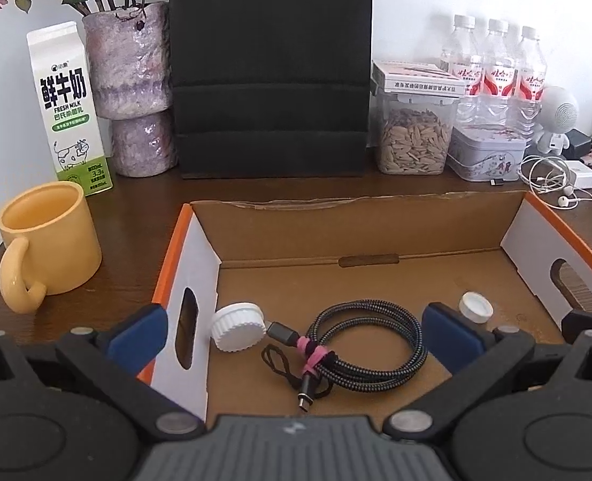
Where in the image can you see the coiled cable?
(367, 345)

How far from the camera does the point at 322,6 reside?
41.5cm

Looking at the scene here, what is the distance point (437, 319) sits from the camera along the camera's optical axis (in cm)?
12.2

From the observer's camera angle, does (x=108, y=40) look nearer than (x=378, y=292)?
No

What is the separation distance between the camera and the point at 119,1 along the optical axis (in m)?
0.451

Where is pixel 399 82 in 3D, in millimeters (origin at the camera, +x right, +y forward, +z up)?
(116, 412, 175)

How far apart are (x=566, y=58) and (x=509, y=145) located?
26.3 cm

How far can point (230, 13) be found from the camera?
42.2 centimetres

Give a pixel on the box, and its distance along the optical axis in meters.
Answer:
(201,257), 0.323 meters

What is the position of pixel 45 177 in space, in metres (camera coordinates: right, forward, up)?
(-0.474, 0.643, 0.111)

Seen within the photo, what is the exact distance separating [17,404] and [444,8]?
65.2cm

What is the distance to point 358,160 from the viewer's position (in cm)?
52.1

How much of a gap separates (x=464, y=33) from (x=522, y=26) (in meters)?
0.115

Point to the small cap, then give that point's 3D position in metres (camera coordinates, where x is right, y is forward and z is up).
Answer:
[475, 307], at (0.146, 0.301, -0.057)

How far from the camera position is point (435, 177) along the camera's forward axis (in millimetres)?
531

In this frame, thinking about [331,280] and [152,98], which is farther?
[152,98]

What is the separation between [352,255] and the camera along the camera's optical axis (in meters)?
0.375

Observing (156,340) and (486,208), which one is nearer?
(156,340)

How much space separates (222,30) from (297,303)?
1.101 feet

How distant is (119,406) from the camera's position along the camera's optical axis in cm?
6.4

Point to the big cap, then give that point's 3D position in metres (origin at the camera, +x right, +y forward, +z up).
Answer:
[239, 326], at (-0.038, 0.265, -0.058)
